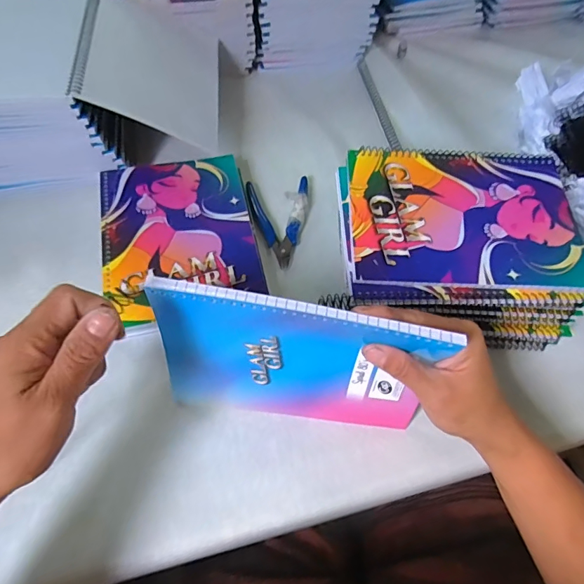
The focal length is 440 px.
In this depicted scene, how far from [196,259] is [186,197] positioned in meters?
0.082

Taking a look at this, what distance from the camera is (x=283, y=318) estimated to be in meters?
0.277

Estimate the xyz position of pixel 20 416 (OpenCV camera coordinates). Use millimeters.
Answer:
(-133, 61, 217)

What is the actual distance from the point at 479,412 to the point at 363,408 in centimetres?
11.3

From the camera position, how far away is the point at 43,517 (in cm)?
32.7

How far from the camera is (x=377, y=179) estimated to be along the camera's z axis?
40.3cm

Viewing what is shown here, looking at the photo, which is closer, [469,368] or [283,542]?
[469,368]

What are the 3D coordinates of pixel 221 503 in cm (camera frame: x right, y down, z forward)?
(-5.4, 16.3, 34.1)

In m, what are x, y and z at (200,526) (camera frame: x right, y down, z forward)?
(-0.069, 0.176, 0.333)

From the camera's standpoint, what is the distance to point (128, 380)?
38.7cm

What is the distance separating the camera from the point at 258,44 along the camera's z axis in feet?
1.946

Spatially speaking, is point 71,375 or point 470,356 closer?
point 71,375

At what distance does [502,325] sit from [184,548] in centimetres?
31.2

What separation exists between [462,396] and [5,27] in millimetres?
551

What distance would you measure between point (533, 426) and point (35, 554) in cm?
40.2

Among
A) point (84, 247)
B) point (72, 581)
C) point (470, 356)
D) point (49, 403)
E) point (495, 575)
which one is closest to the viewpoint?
point (49, 403)

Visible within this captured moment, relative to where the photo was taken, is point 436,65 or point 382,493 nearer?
point 382,493

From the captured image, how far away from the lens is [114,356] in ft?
1.292

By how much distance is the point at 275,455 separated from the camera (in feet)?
1.178

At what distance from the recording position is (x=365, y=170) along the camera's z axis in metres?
0.408

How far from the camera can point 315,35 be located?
1.973 ft

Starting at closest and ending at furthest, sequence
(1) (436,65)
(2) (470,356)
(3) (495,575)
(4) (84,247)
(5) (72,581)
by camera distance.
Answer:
(2) (470,356)
(5) (72,581)
(3) (495,575)
(4) (84,247)
(1) (436,65)

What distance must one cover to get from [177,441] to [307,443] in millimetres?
108
